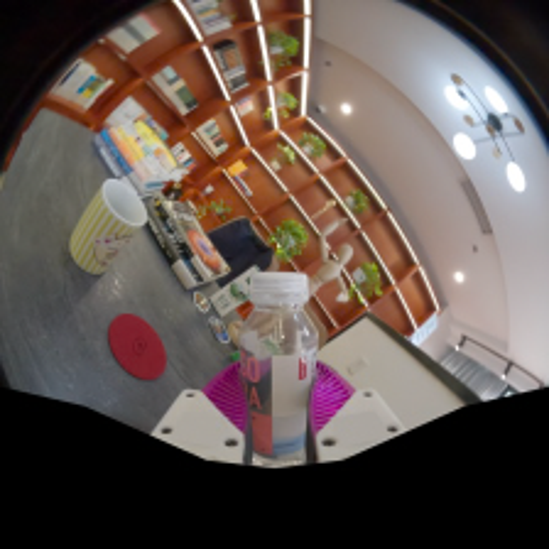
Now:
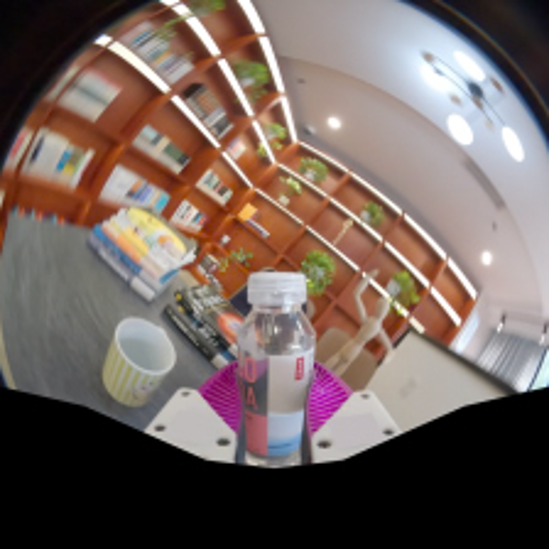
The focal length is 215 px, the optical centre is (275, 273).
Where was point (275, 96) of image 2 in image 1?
[298, 70]
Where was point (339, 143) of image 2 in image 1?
[345, 128]
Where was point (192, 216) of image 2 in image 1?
[183, 160]
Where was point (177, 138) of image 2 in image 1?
[193, 83]
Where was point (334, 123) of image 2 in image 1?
[346, 109]
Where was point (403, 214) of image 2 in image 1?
[386, 210]
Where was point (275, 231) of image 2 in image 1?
[259, 192]
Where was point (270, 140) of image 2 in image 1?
[279, 108]
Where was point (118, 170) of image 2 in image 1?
[129, 101]
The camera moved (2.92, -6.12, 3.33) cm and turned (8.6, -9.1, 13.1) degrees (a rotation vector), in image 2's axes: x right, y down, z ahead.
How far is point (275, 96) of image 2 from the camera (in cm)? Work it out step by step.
In image 1: (298, 70)
Lens distortion: too large to triangulate
Depth by eye ≈ 158.6 cm
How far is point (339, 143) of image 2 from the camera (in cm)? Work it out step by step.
In image 1: (345, 128)
Lens distortion: too large to triangulate
Depth by eye ≈ 207.0 cm
